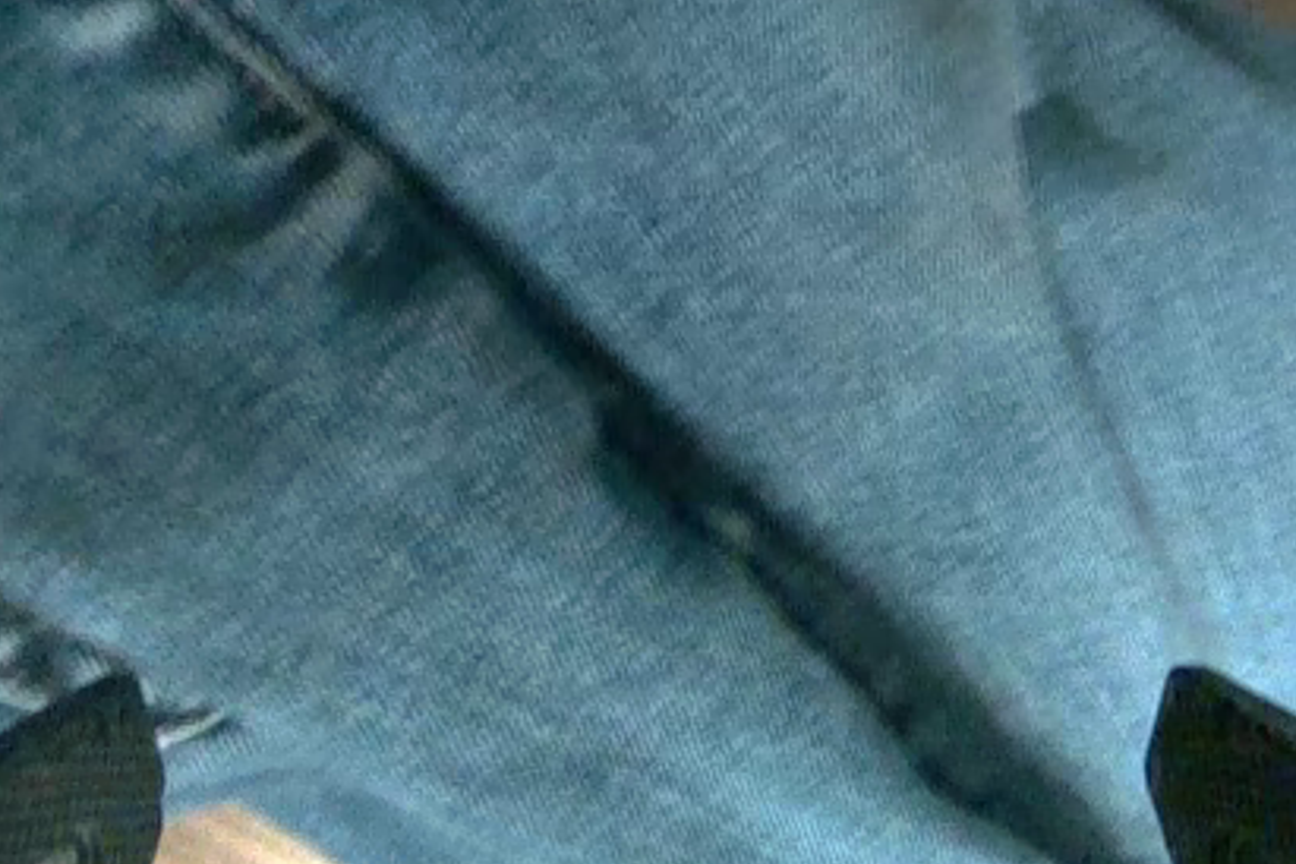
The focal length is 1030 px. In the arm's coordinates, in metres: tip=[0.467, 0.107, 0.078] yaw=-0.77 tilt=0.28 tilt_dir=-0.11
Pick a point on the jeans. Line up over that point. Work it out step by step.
Jeans: at (487, 269)
Where the gripper would land: (554, 445)
Offset right in the image ≈ -0.009 m
Offset up in the image ≈ 0.028 m
Image right, in the arm's axes = (cos(yaw), sin(yaw)) = (cos(-0.77), sin(-0.77)) = (0.718, -0.696)
Image up, in the arm's axes = (-sin(yaw), cos(yaw)) = (0.696, 0.718)
Move = offset right · image right + offset up · image up = -0.009 · (0.718, -0.696) + 0.028 · (0.696, 0.718) = (0.013, 0.026) m
Goal = tip + move = (0.467, 0.107) + (0.013, 0.026) = (0.480, 0.133) m
Length of the move = √(0.013² + 0.026²) = 0.029 m
Lined up before moving (within 0.02 m)? 0.029 ≥ 0.02, so no
